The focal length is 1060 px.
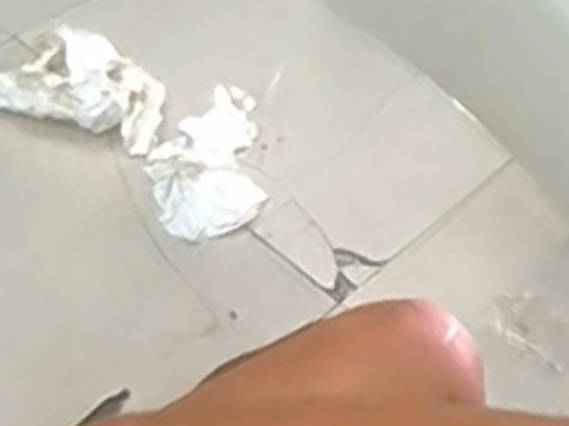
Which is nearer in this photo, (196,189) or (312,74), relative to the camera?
(196,189)

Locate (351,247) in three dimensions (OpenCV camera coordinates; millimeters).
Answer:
(80, 41, 1310)

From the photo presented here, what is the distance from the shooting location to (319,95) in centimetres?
147.4

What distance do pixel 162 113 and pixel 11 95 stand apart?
0.201 m

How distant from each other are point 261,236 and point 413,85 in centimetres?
33.5

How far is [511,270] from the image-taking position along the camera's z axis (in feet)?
4.241

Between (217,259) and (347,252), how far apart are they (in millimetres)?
158

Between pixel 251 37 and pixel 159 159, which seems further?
pixel 251 37

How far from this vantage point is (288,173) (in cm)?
138.5

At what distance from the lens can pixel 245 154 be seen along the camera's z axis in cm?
139.6

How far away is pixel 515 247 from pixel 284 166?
30.3cm

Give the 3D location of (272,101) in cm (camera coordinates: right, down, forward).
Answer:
(-1.7, -15.4, 145.7)

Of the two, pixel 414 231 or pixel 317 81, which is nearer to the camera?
pixel 414 231

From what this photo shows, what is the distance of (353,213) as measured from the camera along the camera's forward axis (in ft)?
4.404

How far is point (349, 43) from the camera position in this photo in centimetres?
153.8

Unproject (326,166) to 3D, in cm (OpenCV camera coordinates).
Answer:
(5.5, -6.1, 139.9)

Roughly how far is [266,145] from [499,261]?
0.332m

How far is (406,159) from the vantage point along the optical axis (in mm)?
1405

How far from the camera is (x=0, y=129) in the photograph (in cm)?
134.4

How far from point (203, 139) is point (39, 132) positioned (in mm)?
215

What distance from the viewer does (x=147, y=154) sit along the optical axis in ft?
4.445
